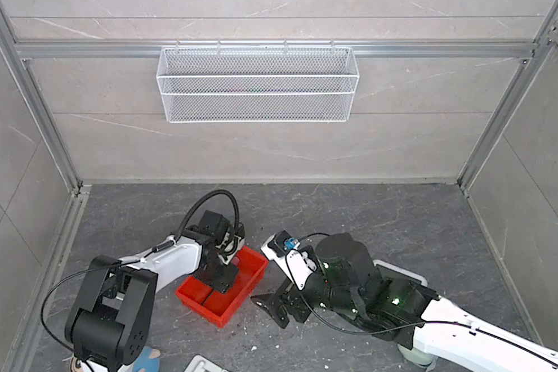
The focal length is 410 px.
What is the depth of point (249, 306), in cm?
97.6
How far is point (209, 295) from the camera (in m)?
0.985
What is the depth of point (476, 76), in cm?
101.3
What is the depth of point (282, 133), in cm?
114.5
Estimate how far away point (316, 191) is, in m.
1.219
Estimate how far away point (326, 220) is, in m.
1.150
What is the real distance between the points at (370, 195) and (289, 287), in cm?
65.2
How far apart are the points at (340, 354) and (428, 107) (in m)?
0.669
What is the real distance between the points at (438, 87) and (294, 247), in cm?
67.9
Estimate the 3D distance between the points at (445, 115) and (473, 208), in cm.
32.4
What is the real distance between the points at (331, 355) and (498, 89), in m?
0.784
